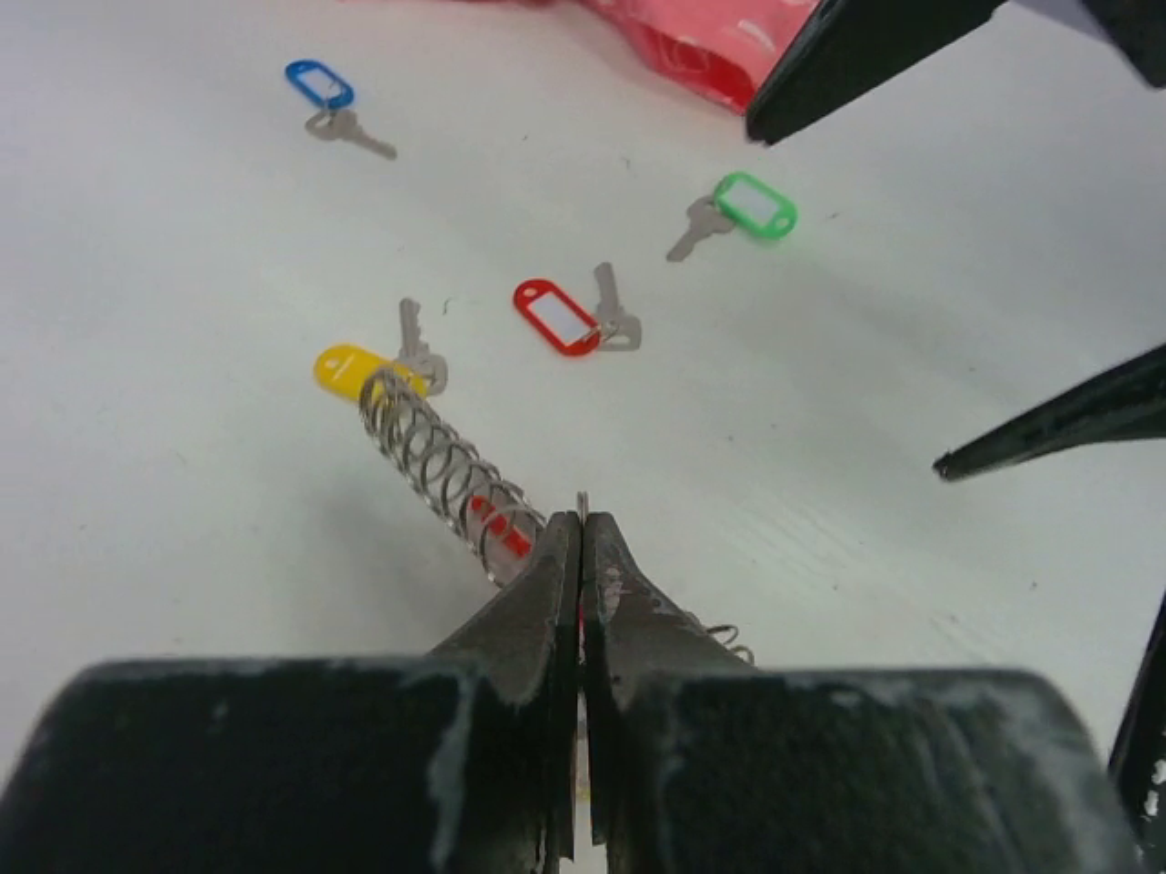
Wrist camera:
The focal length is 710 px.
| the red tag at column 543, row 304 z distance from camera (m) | 0.32 |
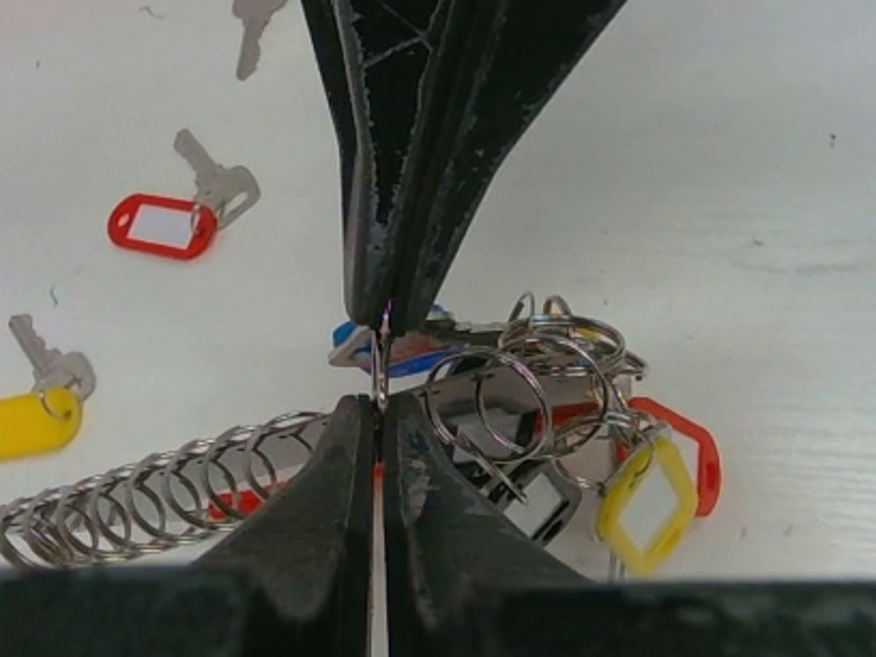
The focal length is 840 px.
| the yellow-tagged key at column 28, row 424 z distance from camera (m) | 0.28 |
